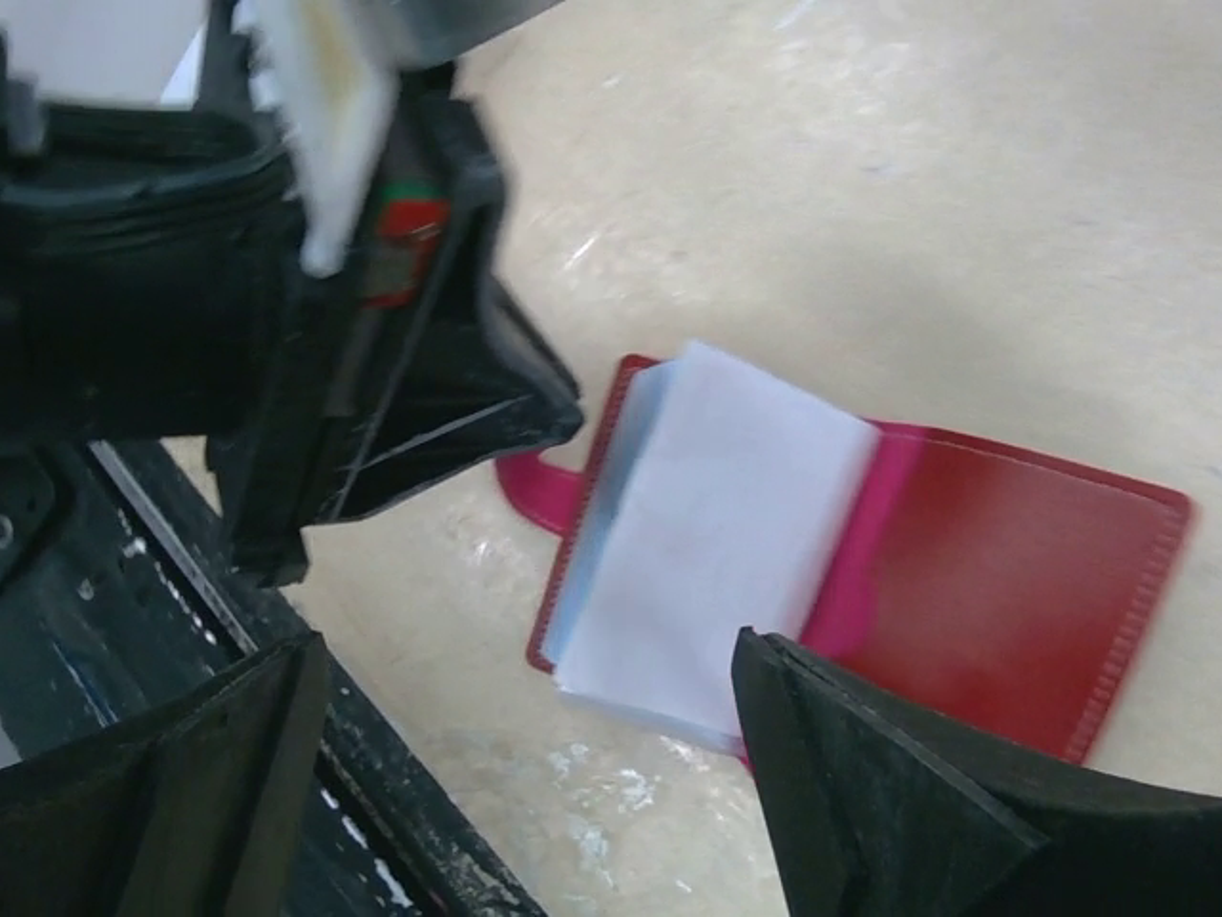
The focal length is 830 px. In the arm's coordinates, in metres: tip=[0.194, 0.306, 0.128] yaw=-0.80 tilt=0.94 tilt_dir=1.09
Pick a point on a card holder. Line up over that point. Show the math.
Card holder: at (1007, 549)
Spot straight below the gripper: (637, 645)
Error right in the image ≈ 0.086 m
Error up in the image ≈ 0.022 m
Image right, in the arm's axes = (cos(yaw), sin(yaw)) = (cos(-0.80), sin(-0.80)) = (0.697, -0.717)
Image up, in the arm's axes = (-sin(yaw), cos(yaw)) = (0.717, 0.697)
Move = error right × image right + error up × image up = 0.086 × (0.697, -0.717) + 0.022 × (0.717, 0.697) = (0.076, -0.046) m
Goal = tip + move = (0.194, 0.306) + (0.076, -0.046) = (0.270, 0.260) m
Distance to move = √(0.076² + (-0.046)²) = 0.089 m
Lined up before the move (within 0.02 m)? 0.089 ≥ 0.02, so no
